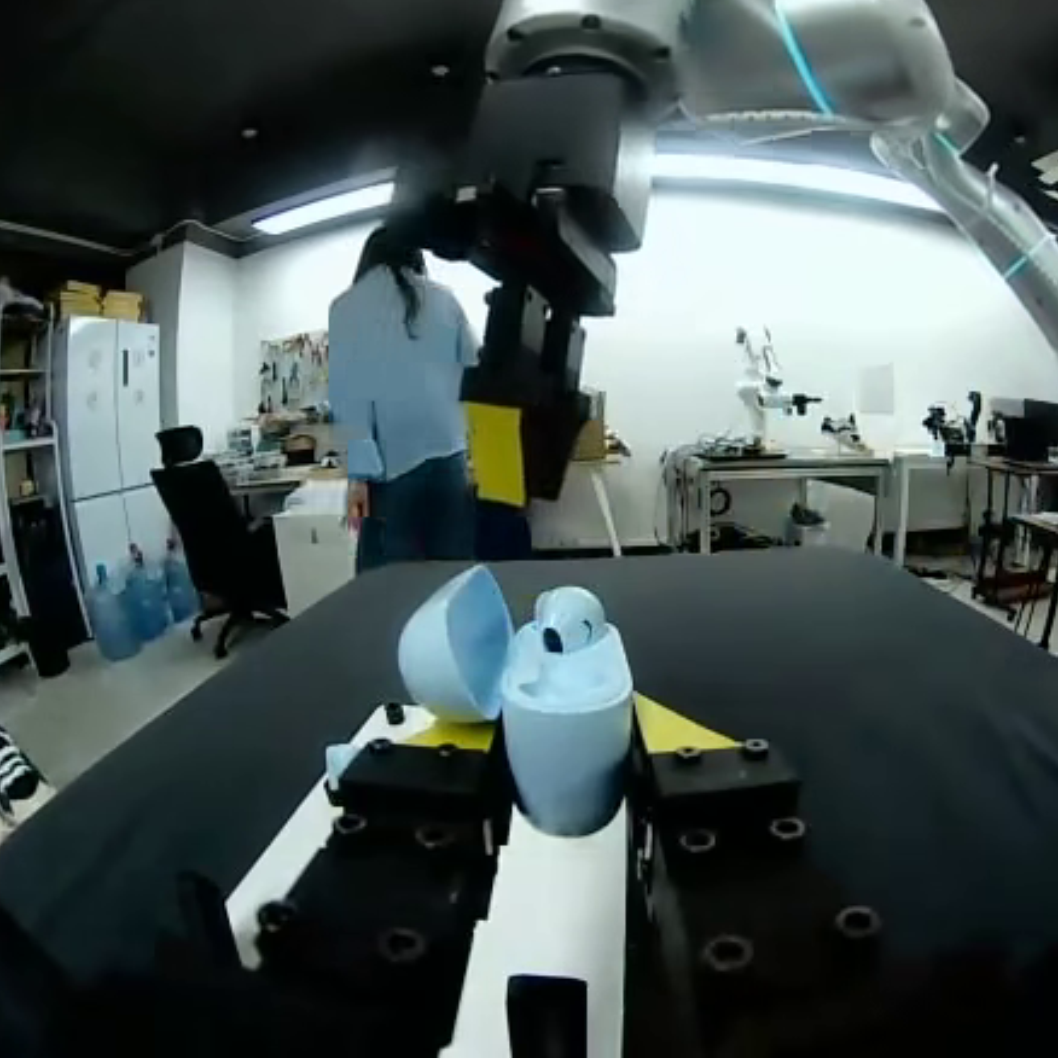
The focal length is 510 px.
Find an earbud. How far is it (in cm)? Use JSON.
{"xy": [571, 617], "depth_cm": 10.4}
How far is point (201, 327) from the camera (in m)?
2.77
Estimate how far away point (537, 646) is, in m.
0.10
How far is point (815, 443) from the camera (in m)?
2.58
